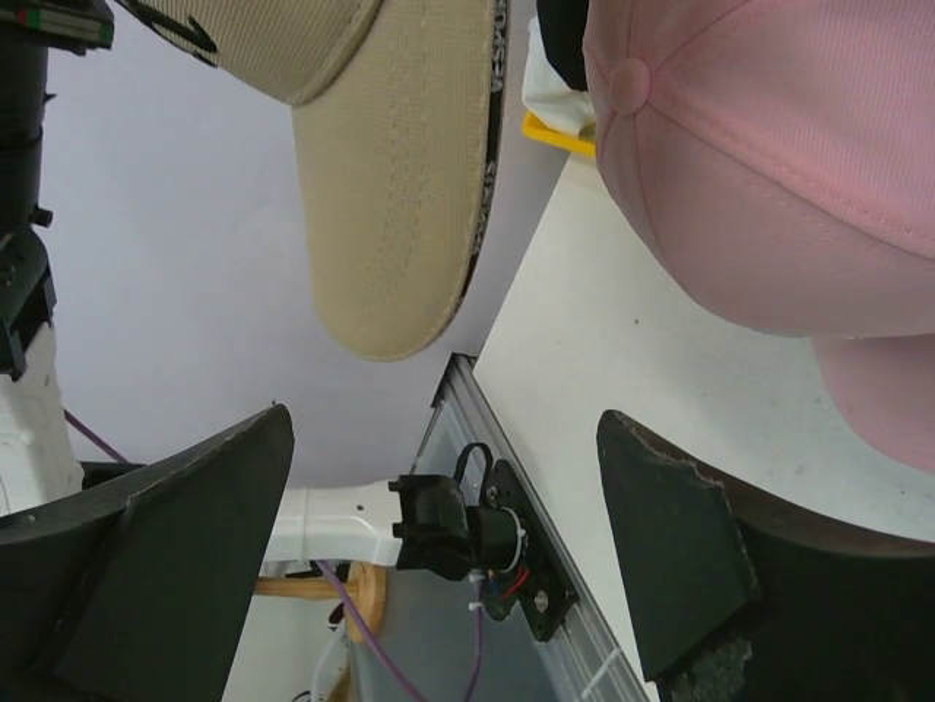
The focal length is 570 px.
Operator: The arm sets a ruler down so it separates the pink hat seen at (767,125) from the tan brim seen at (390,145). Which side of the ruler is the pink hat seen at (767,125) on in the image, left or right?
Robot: Right.
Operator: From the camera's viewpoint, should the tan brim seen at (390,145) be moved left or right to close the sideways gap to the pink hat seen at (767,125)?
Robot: Right.
